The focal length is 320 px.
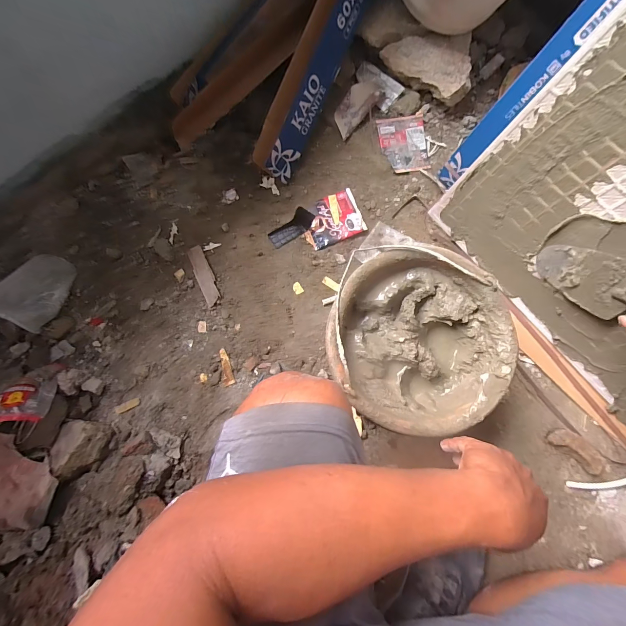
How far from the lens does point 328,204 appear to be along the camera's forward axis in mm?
626

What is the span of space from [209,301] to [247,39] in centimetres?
48.6

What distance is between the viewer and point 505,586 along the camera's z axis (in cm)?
34.4

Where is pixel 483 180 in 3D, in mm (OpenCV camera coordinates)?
(277, -216, 515)

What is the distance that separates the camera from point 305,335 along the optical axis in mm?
608

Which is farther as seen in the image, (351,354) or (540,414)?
(540,414)

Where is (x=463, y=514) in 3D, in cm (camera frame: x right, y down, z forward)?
(11.1, 14.9, 23.4)

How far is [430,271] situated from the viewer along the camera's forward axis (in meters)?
0.475

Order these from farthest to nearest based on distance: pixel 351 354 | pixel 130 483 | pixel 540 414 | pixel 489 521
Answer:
pixel 540 414 → pixel 130 483 → pixel 351 354 → pixel 489 521

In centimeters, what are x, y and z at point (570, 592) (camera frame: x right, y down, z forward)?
(23.2, 25.2, 28.6)

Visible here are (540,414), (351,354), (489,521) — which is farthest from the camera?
(540,414)

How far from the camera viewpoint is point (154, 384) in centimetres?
59.6

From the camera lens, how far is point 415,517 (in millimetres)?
225

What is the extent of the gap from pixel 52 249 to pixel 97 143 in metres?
0.232

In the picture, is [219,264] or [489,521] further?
[219,264]

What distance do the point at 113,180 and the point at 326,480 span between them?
2.409 ft

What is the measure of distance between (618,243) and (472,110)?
384 millimetres

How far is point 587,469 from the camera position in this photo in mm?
552

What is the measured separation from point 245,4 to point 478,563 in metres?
1.042

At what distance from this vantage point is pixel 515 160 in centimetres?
47.2

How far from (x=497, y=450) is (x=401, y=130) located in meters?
0.590

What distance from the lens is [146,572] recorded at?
0.559 ft

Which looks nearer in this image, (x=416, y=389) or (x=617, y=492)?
(x=416, y=389)
